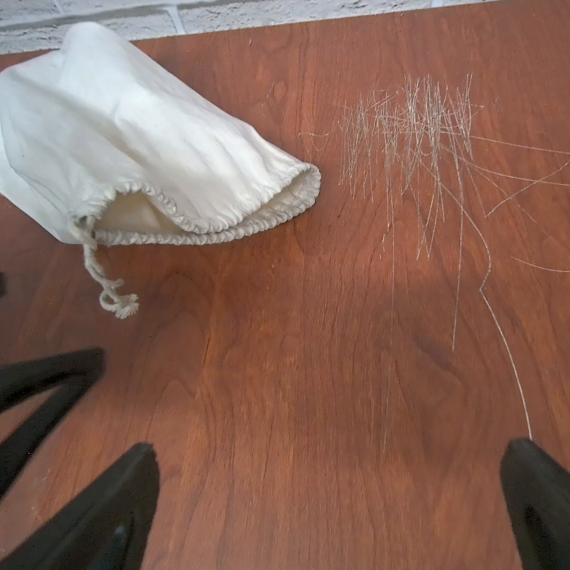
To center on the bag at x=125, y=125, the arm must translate left.
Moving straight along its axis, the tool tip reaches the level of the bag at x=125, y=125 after 8.2 in.
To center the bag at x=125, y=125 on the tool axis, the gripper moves 6.0 in to the left and 2.0 in up.
